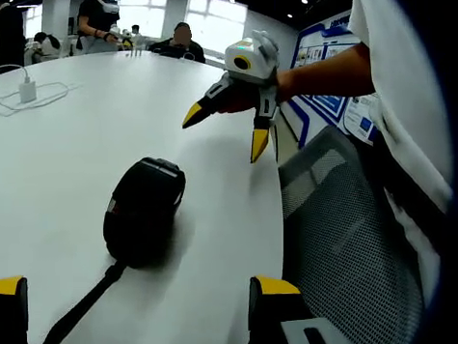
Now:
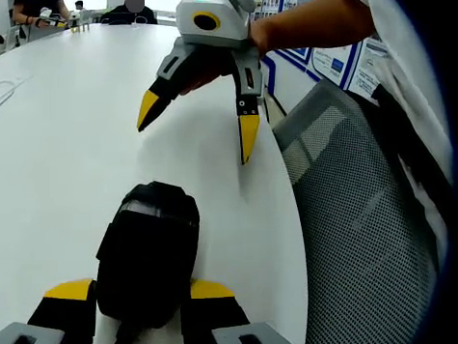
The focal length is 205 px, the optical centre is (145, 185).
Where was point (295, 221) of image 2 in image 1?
[278, 237]
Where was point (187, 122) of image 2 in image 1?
[204, 147]
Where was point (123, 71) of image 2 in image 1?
[163, 99]
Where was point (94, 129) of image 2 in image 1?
[129, 136]
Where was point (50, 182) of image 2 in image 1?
[88, 162]
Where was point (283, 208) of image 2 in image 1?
[269, 224]
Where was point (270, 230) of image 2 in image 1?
[252, 236]
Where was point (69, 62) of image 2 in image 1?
[119, 81]
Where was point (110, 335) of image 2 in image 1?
[101, 271]
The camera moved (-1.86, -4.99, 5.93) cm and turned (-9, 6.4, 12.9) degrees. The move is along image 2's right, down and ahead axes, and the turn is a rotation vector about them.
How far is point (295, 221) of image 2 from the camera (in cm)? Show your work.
Match in image 1: (278, 237)
Lens distortion: too large to triangulate
Depth by eye ≈ 19.3 cm
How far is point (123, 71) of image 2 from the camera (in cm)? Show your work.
Match in image 1: (163, 99)
Lens distortion: too large to triangulate
Depth by eye ≈ 43.5 cm
